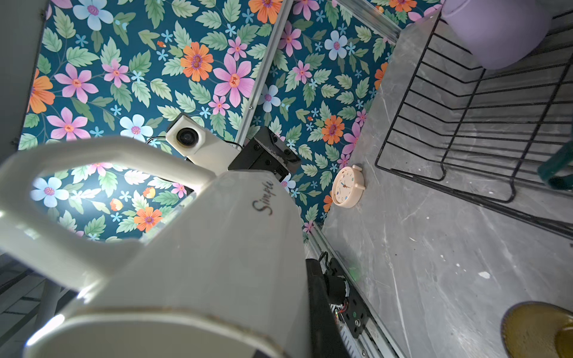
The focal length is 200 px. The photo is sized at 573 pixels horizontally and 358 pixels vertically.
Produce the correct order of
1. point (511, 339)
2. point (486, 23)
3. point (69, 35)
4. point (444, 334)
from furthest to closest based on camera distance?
point (69, 35) > point (444, 334) > point (486, 23) > point (511, 339)

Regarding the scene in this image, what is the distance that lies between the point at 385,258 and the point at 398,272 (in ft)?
0.142

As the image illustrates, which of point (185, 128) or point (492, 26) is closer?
point (185, 128)

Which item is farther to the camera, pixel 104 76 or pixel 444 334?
pixel 104 76

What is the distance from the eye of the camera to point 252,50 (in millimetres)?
656

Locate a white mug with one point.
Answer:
(186, 263)

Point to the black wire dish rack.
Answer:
[449, 139]

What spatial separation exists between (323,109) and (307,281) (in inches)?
28.77

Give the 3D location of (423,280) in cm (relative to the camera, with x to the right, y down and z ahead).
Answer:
(22.7, 18.6, 37.0)

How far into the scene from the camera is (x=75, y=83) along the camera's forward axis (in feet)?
1.874

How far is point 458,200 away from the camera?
0.357m

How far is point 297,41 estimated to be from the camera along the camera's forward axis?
686mm

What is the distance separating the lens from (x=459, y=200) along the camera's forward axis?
356mm

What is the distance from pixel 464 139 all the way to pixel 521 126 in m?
0.079

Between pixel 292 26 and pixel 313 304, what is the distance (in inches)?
30.82

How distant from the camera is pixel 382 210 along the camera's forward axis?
51.6 cm

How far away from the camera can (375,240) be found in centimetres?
50.5

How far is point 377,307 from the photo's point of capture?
17.37 inches

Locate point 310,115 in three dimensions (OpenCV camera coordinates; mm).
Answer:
(40, -201, 753)
